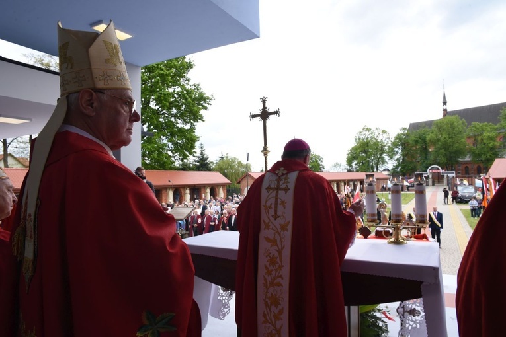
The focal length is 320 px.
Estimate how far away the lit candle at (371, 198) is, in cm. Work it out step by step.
Opposite edges: (369, 172), (372, 223)
True size ≈ 41.1 cm
Apparent size = √((372 − 369)² + (223 − 172)²) = 51 px
Distance = focal length × true size ÷ apparent size = 320 × 41.1 ÷ 51 = 257.9 cm
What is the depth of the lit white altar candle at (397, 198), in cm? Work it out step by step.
Opposite edges: (395, 179), (395, 223)
True size ≈ 34.9 cm
Apparent size = 223 − 179 = 44 px
Distance = focal length × true size ÷ apparent size = 320 × 34.9 ÷ 44 = 253.8 cm
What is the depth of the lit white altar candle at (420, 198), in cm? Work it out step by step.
Opposite edges: (419, 173), (422, 224)
True size ≈ 38.2 cm
Apparent size = √((422 − 419)² + (224 − 173)²) = 51 px
Distance = focal length × true size ÷ apparent size = 320 × 38.2 ÷ 51 = 239.7 cm
